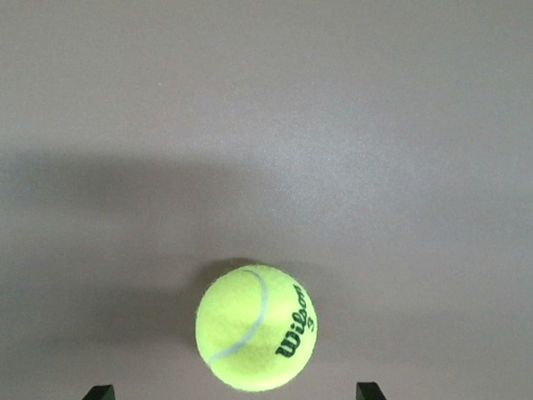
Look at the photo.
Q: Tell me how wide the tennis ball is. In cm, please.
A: 6.6 centimeters
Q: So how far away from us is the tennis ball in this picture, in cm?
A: 20.6 centimeters
